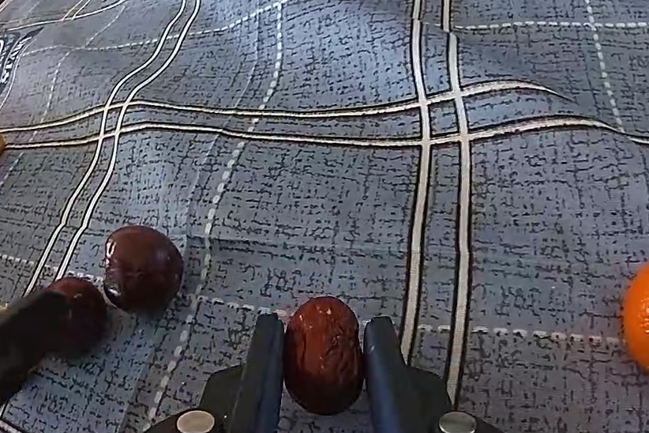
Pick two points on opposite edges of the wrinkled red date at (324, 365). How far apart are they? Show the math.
True size ≈ 3.0 cm
Endpoints: (322, 295), (326, 415)
Apparent size = √((326 - 322)² + (415 - 295)²) = 120 px
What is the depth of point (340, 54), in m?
0.202
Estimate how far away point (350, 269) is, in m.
0.149
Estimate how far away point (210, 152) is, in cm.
18.9
